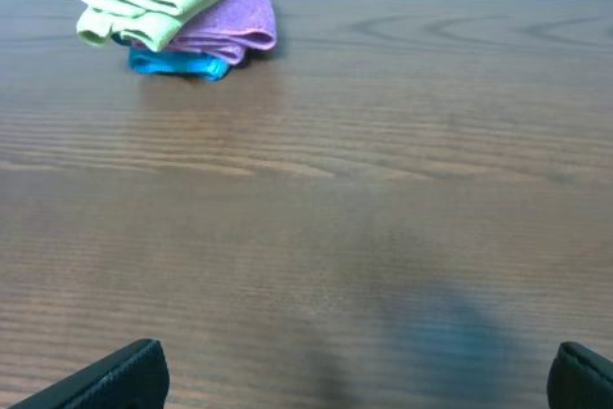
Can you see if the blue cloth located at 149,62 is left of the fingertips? yes
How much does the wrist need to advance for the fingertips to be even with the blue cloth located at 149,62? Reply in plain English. Along where the gripper points, the separation between its tips and the blue cloth located at 149,62 is 36.6 cm.
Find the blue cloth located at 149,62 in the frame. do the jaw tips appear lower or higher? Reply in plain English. The jaw tips are lower in the frame.
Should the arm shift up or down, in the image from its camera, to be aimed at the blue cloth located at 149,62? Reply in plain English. In the gripper's camera frame, the direction toward the blue cloth located at 149,62 is up.
